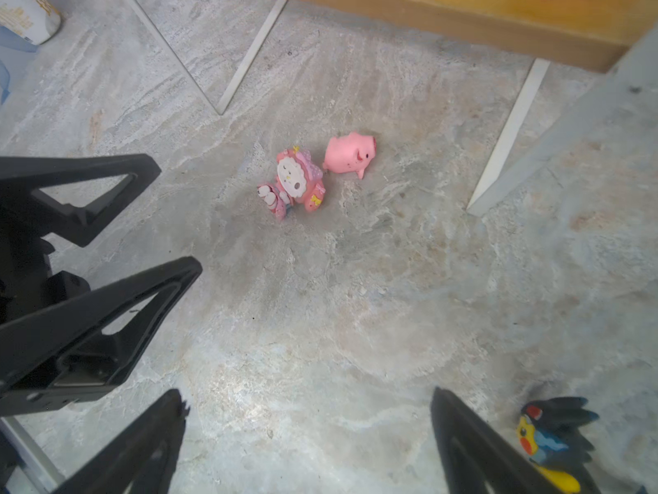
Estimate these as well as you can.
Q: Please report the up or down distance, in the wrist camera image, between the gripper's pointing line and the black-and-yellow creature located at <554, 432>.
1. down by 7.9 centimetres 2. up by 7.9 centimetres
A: 1
